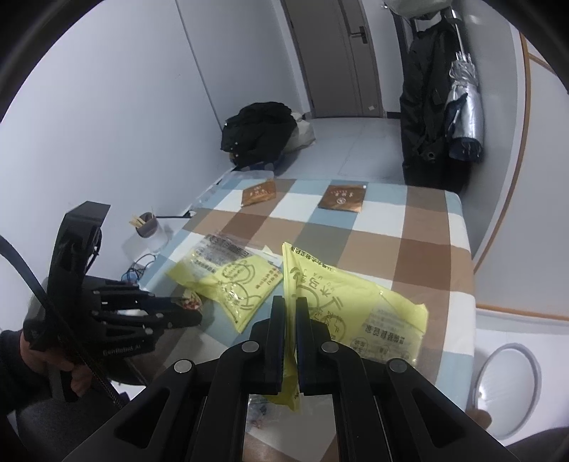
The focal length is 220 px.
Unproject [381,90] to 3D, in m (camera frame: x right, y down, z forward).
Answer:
(0.933, -1.591, 1.681)

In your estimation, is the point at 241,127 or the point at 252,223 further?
the point at 241,127

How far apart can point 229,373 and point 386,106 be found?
2.515 m

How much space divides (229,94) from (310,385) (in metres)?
1.638

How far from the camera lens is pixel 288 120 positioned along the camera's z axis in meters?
1.182

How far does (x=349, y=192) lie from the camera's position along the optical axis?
0.999 feet

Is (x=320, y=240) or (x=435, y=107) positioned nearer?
(x=320, y=240)

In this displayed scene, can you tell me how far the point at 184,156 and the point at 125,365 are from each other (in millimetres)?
1207

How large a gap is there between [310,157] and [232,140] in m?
0.568

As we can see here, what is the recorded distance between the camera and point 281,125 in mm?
1120

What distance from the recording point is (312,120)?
7.042ft

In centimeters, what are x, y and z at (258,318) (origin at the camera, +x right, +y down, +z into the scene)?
(-3.1, 7.1, 20.8)

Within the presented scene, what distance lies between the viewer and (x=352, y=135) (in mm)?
1586

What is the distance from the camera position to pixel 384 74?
152.7 cm

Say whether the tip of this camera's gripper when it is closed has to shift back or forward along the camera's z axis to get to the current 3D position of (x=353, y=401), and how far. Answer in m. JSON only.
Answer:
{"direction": "back", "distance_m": 0.079}

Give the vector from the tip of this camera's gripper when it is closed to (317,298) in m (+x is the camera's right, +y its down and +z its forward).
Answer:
(0.016, -0.003, 0.007)

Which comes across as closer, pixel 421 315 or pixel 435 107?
pixel 421 315

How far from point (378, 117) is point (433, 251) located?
2.325 m

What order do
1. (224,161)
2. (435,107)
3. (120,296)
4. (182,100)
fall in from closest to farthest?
(120,296)
(435,107)
(182,100)
(224,161)

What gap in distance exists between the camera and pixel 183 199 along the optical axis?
1.107 meters

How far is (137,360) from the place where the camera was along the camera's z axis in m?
0.190

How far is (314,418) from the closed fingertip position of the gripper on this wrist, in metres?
0.097

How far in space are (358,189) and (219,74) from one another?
142.8cm

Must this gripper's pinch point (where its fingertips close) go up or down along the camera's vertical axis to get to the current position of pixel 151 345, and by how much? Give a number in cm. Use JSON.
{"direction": "down", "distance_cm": 3.8}

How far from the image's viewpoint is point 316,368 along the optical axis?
2.76 inches

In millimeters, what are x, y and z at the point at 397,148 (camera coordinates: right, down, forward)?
(745, -682, 1287)

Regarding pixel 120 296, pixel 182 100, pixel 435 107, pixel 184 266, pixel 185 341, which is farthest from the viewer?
pixel 182 100
